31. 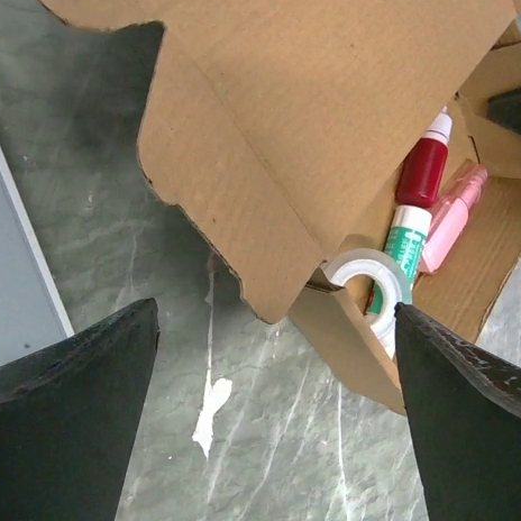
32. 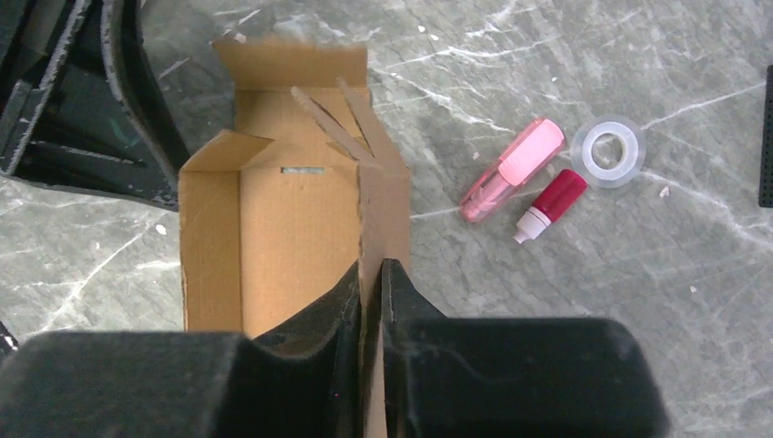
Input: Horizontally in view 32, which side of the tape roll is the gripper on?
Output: Left.
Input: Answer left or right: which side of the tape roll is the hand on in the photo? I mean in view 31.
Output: Left.
